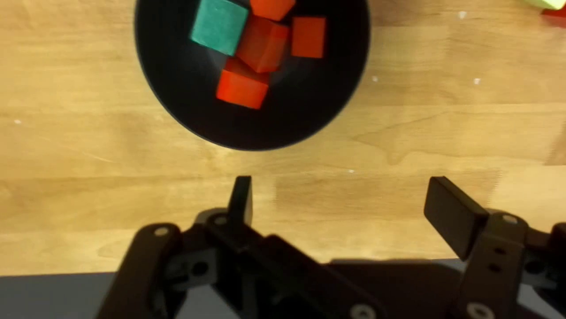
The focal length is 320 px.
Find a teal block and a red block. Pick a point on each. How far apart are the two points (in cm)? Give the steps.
Teal block: pixel (219, 25), depth ~ 25.5 cm
Red block: pixel (242, 84), depth ~ 27.2 cm
Gap across the image ~ 4.6 cm
Depth gap = 27.2 - 25.5 = 1.7 cm
Total distance = sqrt(gap across the image**2 + depth gap**2) = sqrt(4.6**2 + 1.7**2) = 4.9 cm
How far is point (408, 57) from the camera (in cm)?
31.2
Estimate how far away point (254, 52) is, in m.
0.268
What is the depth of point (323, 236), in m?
0.418
